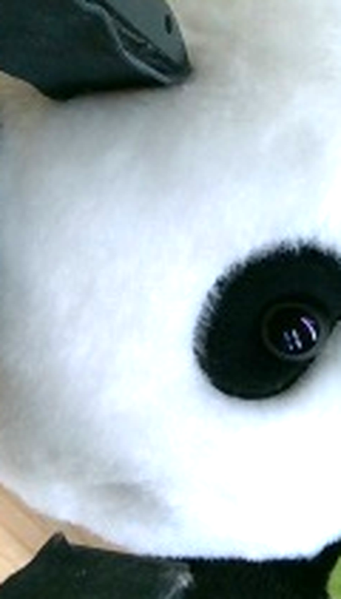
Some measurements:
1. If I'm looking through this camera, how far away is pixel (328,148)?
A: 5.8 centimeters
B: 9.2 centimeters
B
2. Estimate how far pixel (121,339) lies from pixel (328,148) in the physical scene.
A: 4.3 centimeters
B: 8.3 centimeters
A
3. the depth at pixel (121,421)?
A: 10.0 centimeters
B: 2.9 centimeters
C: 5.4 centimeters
A
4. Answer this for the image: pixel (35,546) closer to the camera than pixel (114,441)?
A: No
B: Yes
A
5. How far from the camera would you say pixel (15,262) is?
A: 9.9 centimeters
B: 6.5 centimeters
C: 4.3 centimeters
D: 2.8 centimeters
A
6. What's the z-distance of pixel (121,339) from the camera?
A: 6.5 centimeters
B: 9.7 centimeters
B
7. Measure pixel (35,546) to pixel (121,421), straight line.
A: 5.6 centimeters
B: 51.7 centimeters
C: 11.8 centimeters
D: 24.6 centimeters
C
